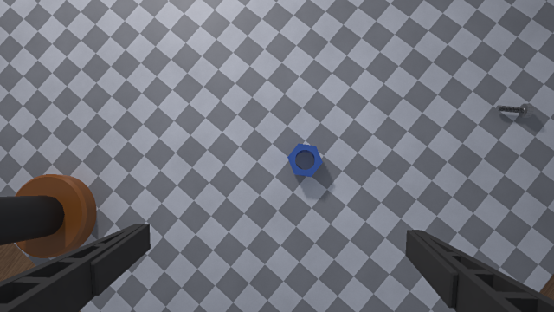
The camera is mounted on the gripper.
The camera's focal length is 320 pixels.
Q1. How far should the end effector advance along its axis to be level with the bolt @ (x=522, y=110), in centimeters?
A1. 22.3 cm

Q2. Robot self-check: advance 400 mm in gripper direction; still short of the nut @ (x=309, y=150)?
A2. No

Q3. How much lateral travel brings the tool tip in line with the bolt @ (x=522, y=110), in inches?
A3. 9.5 in right

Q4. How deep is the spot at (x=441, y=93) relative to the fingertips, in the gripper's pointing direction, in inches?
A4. 9.4 in

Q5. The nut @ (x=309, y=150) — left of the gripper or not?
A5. No

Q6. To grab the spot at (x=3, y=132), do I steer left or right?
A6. Left

